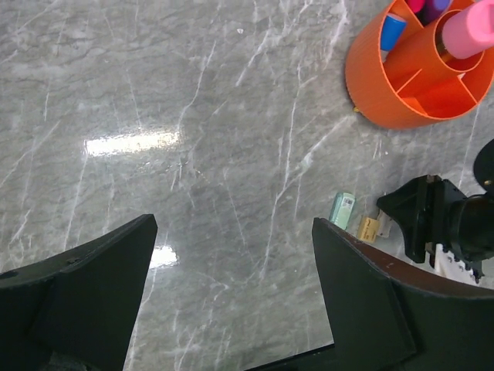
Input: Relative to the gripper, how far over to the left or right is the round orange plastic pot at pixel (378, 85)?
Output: right by 5.9 in
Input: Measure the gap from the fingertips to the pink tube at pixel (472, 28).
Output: 11.3 in
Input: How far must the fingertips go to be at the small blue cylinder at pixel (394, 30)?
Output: 11.9 in
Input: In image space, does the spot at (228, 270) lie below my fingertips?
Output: yes
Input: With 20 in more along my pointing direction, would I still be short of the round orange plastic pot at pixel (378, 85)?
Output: no
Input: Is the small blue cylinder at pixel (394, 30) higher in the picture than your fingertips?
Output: yes
